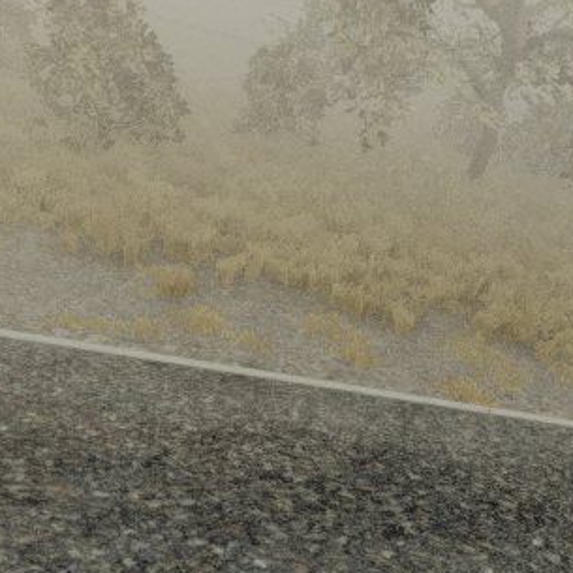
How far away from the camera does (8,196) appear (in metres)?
9.33

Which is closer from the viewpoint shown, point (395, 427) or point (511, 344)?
point (395, 427)

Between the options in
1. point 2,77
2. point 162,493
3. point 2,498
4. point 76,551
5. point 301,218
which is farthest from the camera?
point 2,77

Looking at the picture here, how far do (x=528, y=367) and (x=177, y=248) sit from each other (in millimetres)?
5431

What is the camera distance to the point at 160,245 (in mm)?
9705

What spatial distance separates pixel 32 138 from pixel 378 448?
33.7ft

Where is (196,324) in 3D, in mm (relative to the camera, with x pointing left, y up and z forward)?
(1041, -488, 7177)

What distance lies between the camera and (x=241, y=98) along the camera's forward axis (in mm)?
21971

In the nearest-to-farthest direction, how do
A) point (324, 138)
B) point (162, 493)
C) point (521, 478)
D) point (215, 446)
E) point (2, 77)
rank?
point (162, 493) < point (215, 446) < point (521, 478) < point (2, 77) < point (324, 138)

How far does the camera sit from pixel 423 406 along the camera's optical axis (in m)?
6.42

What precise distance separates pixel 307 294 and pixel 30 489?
5360mm

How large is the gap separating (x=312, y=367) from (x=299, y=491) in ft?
7.98

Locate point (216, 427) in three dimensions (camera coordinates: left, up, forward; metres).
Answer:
(0.61, -1.29, 5.33)

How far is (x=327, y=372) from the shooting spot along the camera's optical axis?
699 cm

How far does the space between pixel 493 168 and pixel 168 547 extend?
2083cm

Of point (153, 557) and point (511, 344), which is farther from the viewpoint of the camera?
point (511, 344)

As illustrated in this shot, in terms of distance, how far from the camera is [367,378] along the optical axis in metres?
7.05

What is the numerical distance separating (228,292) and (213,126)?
32.3ft

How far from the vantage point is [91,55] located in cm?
1191

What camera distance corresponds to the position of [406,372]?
7.39m

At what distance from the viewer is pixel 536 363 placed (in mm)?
8390

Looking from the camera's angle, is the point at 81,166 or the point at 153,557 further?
the point at 81,166

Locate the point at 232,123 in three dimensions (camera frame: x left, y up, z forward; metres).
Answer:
(1.49, 4.54, 18.33)
